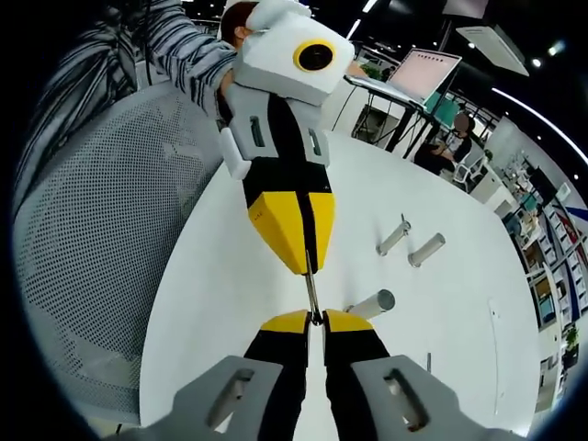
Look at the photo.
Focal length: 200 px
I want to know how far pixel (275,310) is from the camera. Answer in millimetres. Estimated at 179 mm.
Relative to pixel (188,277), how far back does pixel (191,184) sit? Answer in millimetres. Approximately 77 mm.
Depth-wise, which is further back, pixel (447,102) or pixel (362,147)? Pixel (447,102) is the farther one.
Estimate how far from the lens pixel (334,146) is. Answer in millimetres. Pixel (334,146) sits about 431 mm away.
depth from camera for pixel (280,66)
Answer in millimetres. About 93 mm from the camera.
